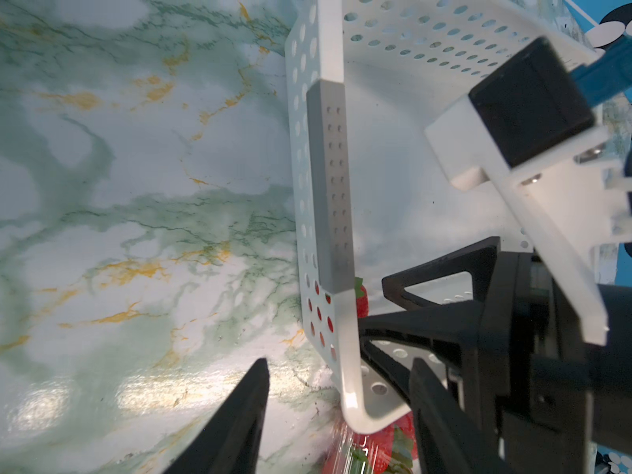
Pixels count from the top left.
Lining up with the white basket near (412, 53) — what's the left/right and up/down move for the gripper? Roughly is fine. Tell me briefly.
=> Roughly 2 inches right and 4 inches up.
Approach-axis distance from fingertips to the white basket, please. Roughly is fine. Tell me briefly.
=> Approx. 7 inches.
